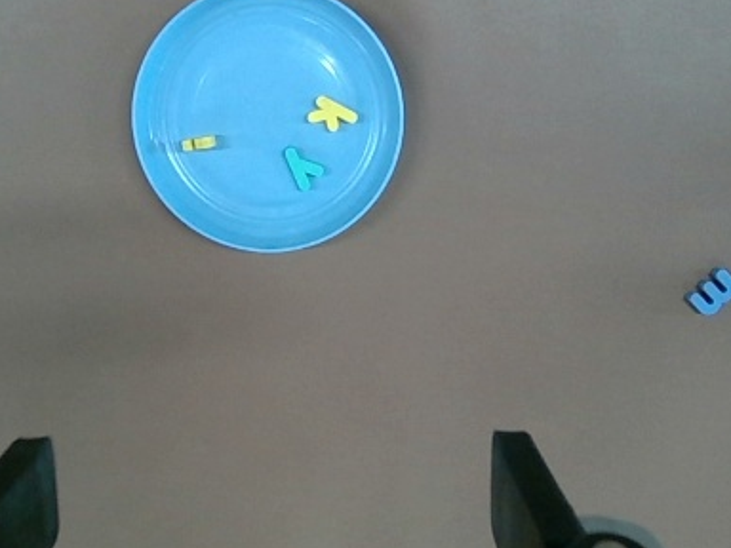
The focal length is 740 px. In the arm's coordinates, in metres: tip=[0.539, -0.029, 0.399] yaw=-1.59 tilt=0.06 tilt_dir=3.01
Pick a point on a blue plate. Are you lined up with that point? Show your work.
Blue plate: at (238, 67)
Spot straight below the gripper: (314, 174)
Offset right in the image ≈ -0.055 m
Offset up in the image ≈ 0.081 m
Image right, in the arm's axes = (cos(yaw), sin(yaw)) = (cos(-1.59), sin(-1.59)) = (-0.019, -1.000)
Image up, in the arm's axes = (-sin(yaw), cos(yaw)) = (1.000, -0.019)
Move = offset right · image right + offset up · image up = -0.055 · (-0.019, -1.000) + 0.081 · (1.000, -0.019) = (0.082, 0.053) m
Goal = tip + move = (0.539, -0.029) + (0.082, 0.053) = (0.621, 0.024) m
Distance to move = √(0.082² + 0.053²) = 0.098 m
Lined up (within 0.02 m)? 0.098 ≥ 0.02, so no
